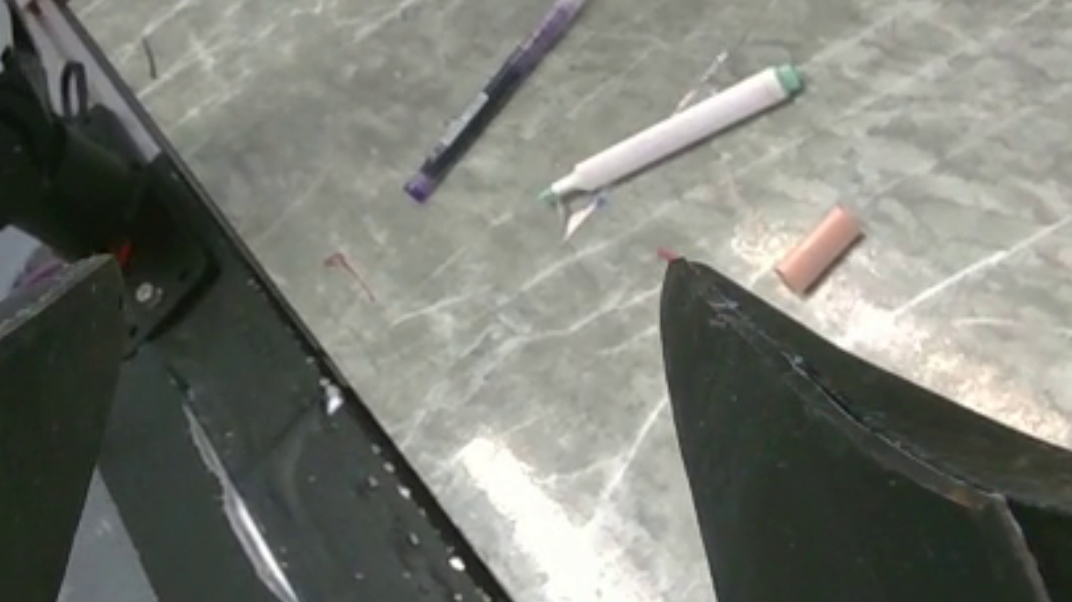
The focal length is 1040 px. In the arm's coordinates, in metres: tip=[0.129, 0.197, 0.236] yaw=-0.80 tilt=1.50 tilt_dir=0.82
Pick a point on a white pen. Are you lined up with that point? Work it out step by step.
White pen: pixel (769, 88)
Spot straight below the gripper: (851, 593)
Gap right in the picture ≈ 0.012 m (as if seen from straight overhead; perspective puts the point's pixel left of the landing spot)
Gap up in the picture ≈ 0.180 m
Picture right, in the arm's axes = (cos(yaw), sin(yaw)) = (cos(-0.80), sin(-0.80)) = (0.697, -0.717)
Picture up, in the arm's axes = (-sin(yaw), cos(yaw)) = (0.717, 0.697)
Move = gap right · picture right + gap up · picture up = 0.012 · (0.697, -0.717) + 0.180 · (0.717, 0.697) = (0.137, 0.117) m
New position = tip + move = (0.129, 0.197) + (0.137, 0.117) = (0.266, 0.314) m
Length of the move = √(0.137² + 0.117²) = 0.180 m
Lined up (within 0.02 m)? 0.180 ≥ 0.02, so no
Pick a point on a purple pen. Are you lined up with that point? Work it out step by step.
Purple pen: pixel (466, 128)
Spot straight below the gripper: (851, 593)
Gap right in the picture ≈ -0.125 m
Gap up in the picture ≈ 0.216 m
Picture right, in the arm's axes = (cos(yaw), sin(yaw)) = (cos(-0.80), sin(-0.80)) = (0.697, -0.717)
Picture up, in the arm's axes = (-sin(yaw), cos(yaw)) = (0.717, 0.697)
Move = gap right · picture right + gap up · picture up = -0.125 · (0.697, -0.717) + 0.216 · (0.717, 0.697) = (0.068, 0.240) m
New position = tip + move = (0.129, 0.197) + (0.068, 0.240) = (0.197, 0.437) m
Length of the move = √(0.068² + 0.240²) = 0.249 m
Lined up (within 0.02 m)? 0.249 ≥ 0.02, so no
